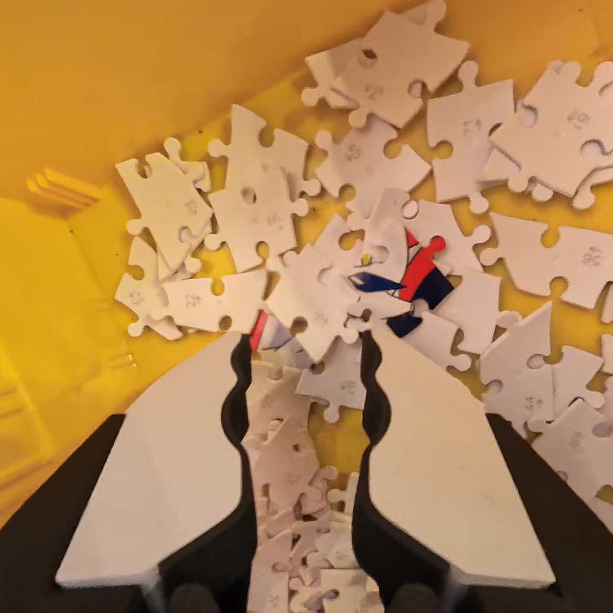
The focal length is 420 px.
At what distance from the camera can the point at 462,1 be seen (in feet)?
0.458

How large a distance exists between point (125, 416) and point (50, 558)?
3.3cm

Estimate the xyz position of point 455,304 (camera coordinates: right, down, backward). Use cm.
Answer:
(4.9, 0.1, -14.1)

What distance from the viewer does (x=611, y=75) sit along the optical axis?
127 mm

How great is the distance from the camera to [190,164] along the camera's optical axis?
0.506ft

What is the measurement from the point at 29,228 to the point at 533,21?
6.75 inches

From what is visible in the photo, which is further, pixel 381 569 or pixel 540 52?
pixel 540 52

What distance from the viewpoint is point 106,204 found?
166mm

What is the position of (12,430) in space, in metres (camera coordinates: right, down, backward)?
(-0.083, 0.036, -0.115)

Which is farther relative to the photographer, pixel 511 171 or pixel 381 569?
pixel 511 171

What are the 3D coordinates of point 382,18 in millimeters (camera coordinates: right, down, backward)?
(22, -83, -140)

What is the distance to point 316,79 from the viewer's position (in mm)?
143

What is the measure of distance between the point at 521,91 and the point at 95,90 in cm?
12.2

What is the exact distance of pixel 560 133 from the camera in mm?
131

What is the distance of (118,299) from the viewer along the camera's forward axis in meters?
0.163

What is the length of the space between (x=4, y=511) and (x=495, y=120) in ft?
0.579

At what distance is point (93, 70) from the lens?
0.385 ft

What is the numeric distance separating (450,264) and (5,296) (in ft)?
0.459

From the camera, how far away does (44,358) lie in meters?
0.134
